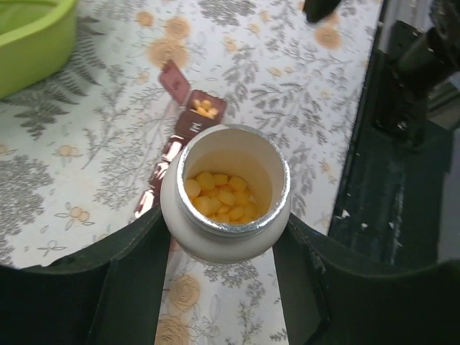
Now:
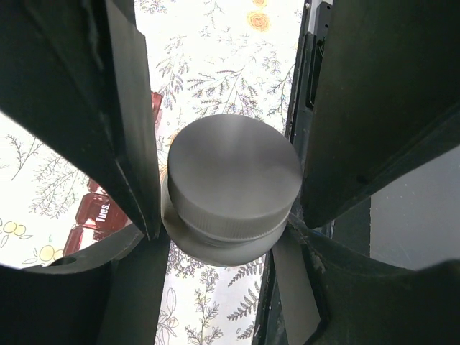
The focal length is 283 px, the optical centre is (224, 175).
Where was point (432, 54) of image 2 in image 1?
out of view
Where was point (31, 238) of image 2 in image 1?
[92, 225]
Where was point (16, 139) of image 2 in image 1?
[90, 131]
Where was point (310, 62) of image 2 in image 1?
[379, 81]
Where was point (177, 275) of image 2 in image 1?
[223, 283]
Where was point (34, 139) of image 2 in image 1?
[106, 134]
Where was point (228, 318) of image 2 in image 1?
[271, 337]
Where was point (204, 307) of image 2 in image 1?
[247, 321]
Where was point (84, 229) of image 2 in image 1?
hidden
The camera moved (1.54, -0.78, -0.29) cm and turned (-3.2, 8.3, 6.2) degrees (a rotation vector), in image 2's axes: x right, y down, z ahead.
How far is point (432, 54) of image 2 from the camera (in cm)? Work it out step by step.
Match in image 1: out of view, so can't triangulate
Depth: about 4.8 cm
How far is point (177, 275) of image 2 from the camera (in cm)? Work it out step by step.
Match in image 1: (223, 283)
Lens distortion: small
With the camera's turn undone = (223, 283) rotated by (3.2, -8.3, -6.2) degrees = (193, 268)
Parallax in x = 193 - 177 = 16 px
Pixels from centre = 193 - 224 = -31 px
Depth = (focal length * move right - pixels from centre * move ahead) / parallax = (283 * 1.54 - (-31) * (-0.29)) / 16 = (435.82 - 8.99) / 16 = 426.83 / 16 = 26.7 cm
